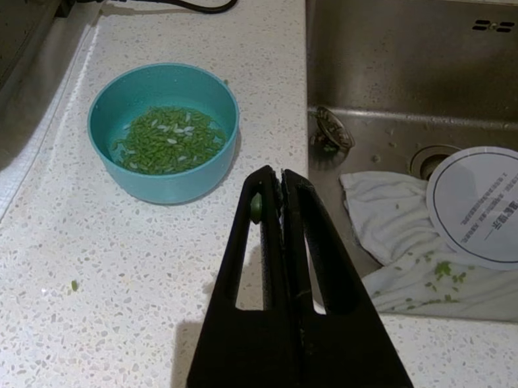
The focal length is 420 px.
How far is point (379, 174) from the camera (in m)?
0.622
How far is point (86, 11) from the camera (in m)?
0.444
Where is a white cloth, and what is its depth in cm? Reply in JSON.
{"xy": [474, 272], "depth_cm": 53.7}
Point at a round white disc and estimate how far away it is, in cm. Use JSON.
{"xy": [497, 207], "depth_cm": 56.8}
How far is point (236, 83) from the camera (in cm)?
41.1
